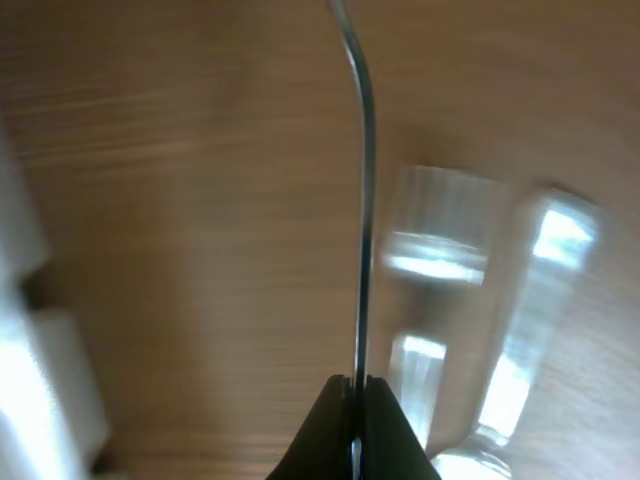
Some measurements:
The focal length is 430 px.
The range from the camera to the surface at [292, 315] is 209 mm.
From the lens, the surface at [552, 275] is about 175 mm away.
The surface at [628, 432] appears at a camera distance of 186 mm.
